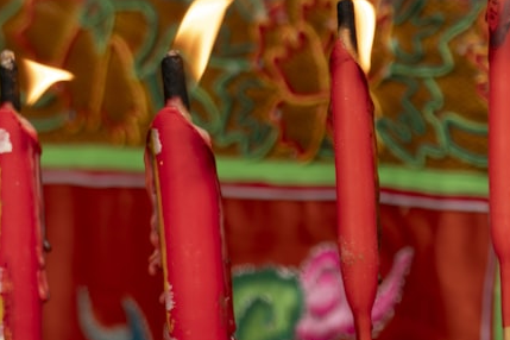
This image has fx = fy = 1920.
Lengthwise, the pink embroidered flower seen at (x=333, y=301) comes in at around seven centimetres.
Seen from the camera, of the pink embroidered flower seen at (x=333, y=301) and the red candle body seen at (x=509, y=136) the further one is the pink embroidered flower.
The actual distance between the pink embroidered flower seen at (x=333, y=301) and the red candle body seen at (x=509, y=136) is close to thirty centimetres.
